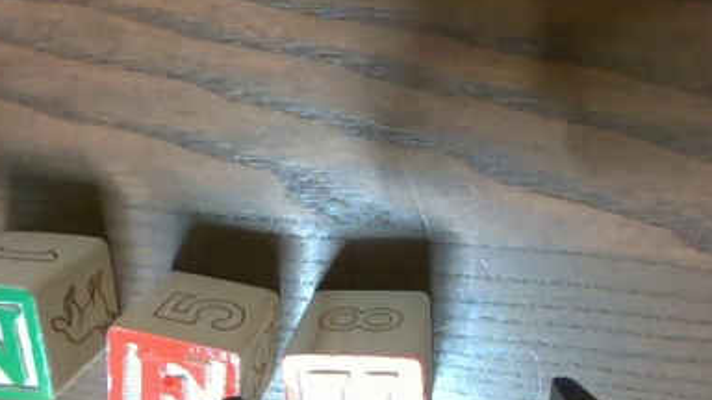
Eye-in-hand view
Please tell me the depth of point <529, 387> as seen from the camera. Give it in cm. 15.2
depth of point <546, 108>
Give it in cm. 13.1
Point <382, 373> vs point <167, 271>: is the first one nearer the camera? yes
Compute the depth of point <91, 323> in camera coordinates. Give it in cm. 15.1
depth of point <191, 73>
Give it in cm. 14.1
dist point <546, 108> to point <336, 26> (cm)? 4.9
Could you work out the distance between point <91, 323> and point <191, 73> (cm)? 6.7
